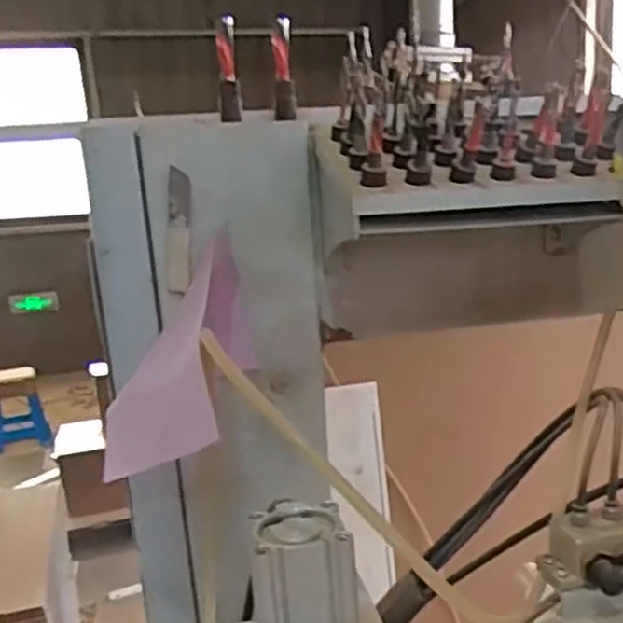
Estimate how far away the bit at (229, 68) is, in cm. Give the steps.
Endpoints: (225, 14), (232, 122)
Physical span ~ 9.7 cm
Apparent span = sqrt((232 - 225)**2 + (122 - 14)**2) = 108 px
Focal length ~ 740 px
Distance from the camera = focal length * physical span / apparent span = 740 * 9.7 / 108 = 66.5 cm
